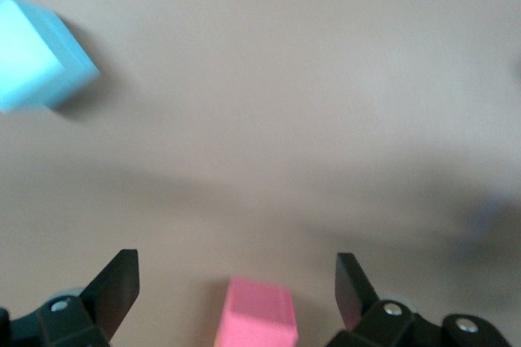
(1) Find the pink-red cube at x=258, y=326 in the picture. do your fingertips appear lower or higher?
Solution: higher
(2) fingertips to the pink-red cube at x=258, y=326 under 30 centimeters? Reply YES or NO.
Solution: YES
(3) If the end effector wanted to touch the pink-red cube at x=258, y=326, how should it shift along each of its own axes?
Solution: right: 1.0 centimeters, down: 10.2 centimeters, forward: 10.8 centimeters
